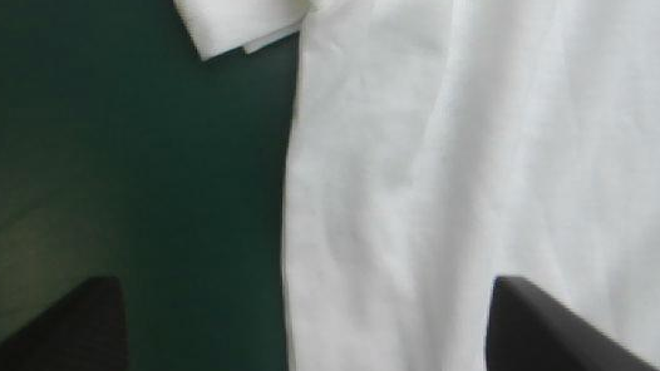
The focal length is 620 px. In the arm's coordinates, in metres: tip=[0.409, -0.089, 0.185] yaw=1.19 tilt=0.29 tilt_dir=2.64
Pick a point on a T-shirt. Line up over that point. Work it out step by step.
T-shirt: pixel (503, 113)
Going straight down, the gripper lands at: (298, 223)
Offset right in the picture ≈ 0.074 m
Offset up in the picture ≈ 0.037 m
Picture right, in the arm's axes = (cos(yaw), sin(yaw)) = (cos(1.19), sin(1.19)) = (0.372, 0.928)
Picture up, in the arm's axes = (-sin(yaw), cos(yaw)) = (-0.928, 0.372)
Move = offset right · picture right + offset up · picture up = 0.074 · (0.372, 0.928) + 0.037 · (-0.928, 0.372) = (-0.007, 0.082) m
Target = tip + move = (0.409, -0.089) + (-0.007, 0.082) = (0.402, -0.007) m
Distance to move = √((-0.007)² + 0.082²) = 0.082 m
Lined up to begin with (within 0.02 m)? 0.082 ≥ 0.02, so no
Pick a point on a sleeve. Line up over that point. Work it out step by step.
Sleeve: pixel (236, 0)
Going straight down, the gripper lands at: (298, 223)
Offset right in the picture ≈ -0.019 m
Offset up in the picture ≈ 0.081 m
Picture right, in the arm's axes = (cos(yaw), sin(yaw)) = (cos(1.19), sin(1.19)) = (0.372, 0.928)
Picture up, in the arm's axes = (-sin(yaw), cos(yaw)) = (-0.928, 0.372)
Move = offset right · picture right + offset up · picture up = -0.019 · (0.372, 0.928) + 0.081 · (-0.928, 0.372) = (-0.082, 0.012) m
Target = tip + move = (0.409, -0.089) + (-0.082, 0.012) = (0.327, -0.077) m
Distance to move = √((-0.082)² + 0.012²) = 0.083 m
Lined up to begin with (within 0.02 m)? 0.083 ≥ 0.02, so no
